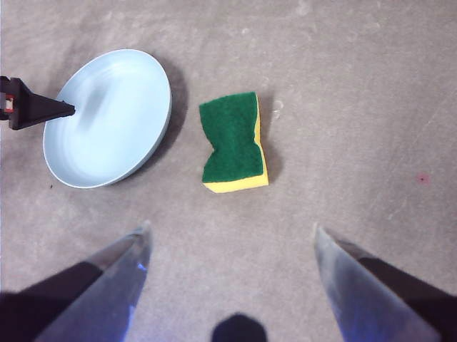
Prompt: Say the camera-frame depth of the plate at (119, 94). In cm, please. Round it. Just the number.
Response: 45

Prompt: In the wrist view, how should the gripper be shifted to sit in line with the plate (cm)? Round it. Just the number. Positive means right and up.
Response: (-16, +1)

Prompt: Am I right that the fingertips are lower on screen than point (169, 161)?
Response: yes

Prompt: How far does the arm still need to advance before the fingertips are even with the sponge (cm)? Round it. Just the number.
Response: 19

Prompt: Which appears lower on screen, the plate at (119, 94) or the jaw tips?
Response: the jaw tips

